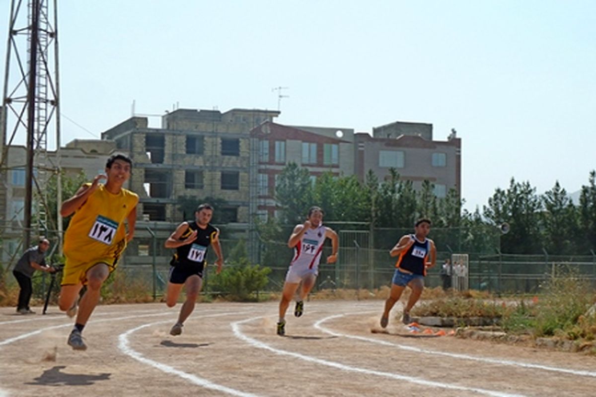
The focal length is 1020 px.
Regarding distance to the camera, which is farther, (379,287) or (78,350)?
(379,287)

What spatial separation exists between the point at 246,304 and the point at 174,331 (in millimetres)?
16557

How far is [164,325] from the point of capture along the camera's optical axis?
56.5ft

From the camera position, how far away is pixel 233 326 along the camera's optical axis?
1711 centimetres

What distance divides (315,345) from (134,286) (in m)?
20.0

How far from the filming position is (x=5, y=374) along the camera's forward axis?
29.4 feet

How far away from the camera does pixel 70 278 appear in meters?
10.6

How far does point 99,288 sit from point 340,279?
28.6m

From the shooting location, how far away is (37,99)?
40.4 m

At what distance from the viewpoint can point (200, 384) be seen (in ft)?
26.7

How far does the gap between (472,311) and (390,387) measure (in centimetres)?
1043

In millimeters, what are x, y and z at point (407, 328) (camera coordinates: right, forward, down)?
(1800, 16797, 2134)

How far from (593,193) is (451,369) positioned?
67.7m

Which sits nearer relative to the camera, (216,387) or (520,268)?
(216,387)

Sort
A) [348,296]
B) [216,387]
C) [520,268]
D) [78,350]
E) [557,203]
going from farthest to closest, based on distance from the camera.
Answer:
[557,203] → [520,268] → [348,296] → [78,350] → [216,387]

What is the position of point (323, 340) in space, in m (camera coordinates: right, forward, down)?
(0.34, 13.77, 1.91)

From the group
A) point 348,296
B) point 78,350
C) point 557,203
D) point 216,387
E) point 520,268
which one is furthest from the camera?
point 557,203

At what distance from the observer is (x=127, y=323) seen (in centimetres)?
1803

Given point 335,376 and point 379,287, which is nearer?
point 335,376

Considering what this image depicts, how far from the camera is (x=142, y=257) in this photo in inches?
1558

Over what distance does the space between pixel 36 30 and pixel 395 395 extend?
3405 cm

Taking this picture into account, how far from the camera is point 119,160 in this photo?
34.4 feet

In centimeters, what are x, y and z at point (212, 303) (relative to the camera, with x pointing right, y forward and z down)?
(-259, 3094, 319)
